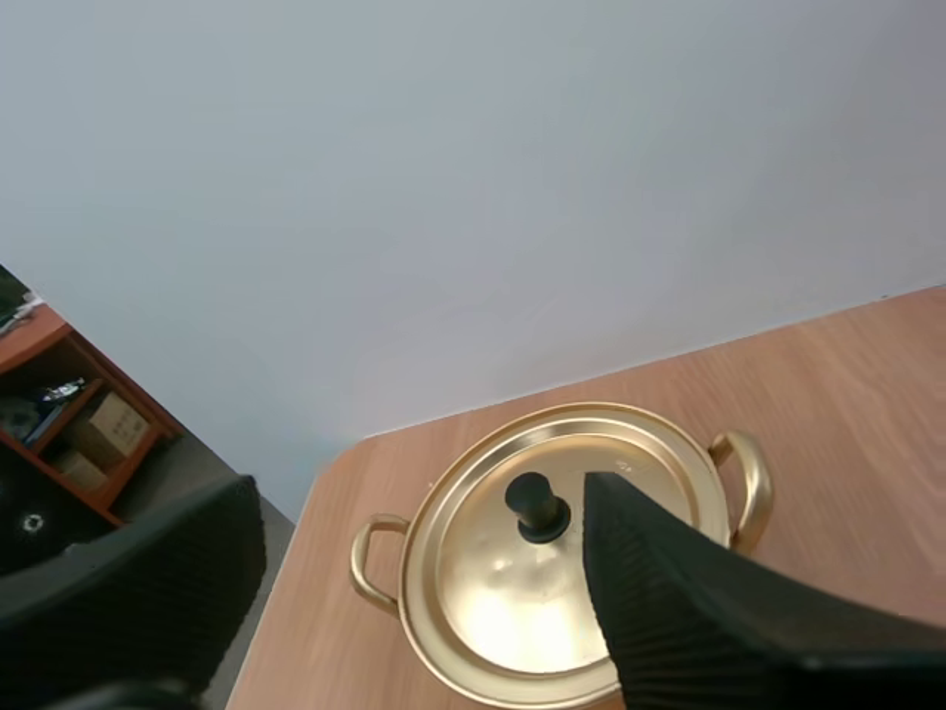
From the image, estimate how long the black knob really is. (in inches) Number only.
1.3
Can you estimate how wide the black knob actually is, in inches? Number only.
0.9
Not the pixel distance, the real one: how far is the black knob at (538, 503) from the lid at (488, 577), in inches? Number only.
1.9
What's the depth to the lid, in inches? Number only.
11.0
